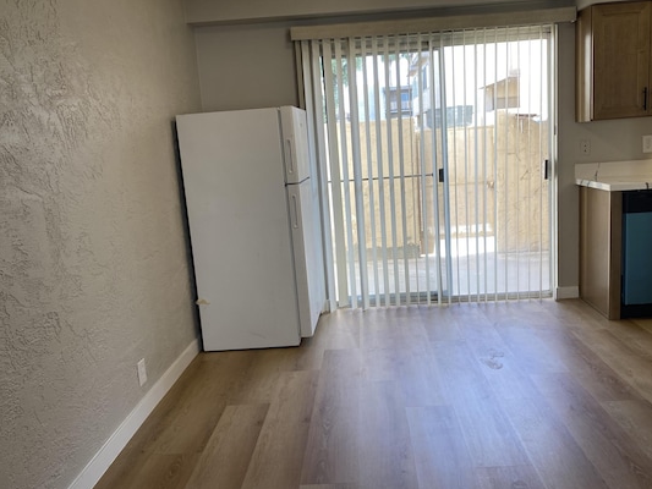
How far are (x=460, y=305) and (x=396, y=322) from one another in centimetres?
63

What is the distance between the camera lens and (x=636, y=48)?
11.9 ft

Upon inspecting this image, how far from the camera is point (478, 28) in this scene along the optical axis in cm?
387

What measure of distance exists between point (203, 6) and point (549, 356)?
330 cm

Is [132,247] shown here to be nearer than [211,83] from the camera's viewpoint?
Yes

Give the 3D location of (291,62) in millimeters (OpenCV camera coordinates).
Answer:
(-254, -1361, 4092)

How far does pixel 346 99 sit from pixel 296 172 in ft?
3.06

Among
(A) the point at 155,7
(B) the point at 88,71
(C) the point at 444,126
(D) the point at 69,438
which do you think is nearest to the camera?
(D) the point at 69,438

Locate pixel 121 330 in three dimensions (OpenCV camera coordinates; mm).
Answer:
(-956, 405, 2577)

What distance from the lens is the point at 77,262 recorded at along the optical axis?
2.21 meters

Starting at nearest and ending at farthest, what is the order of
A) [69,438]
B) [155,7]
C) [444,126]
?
[69,438] < [155,7] < [444,126]

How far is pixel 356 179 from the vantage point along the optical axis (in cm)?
412

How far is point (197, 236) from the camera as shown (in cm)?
352

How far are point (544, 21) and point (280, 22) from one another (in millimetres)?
1909

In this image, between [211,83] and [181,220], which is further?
[211,83]

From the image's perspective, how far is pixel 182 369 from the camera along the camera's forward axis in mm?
3355

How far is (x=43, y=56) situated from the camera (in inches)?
83.1

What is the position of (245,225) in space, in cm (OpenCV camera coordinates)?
(-52, -12, 350)

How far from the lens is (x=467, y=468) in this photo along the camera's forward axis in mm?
2102

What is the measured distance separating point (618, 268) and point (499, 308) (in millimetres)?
884

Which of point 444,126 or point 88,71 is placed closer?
point 88,71

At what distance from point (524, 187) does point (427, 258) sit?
2.98 ft

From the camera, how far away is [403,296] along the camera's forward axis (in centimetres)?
435
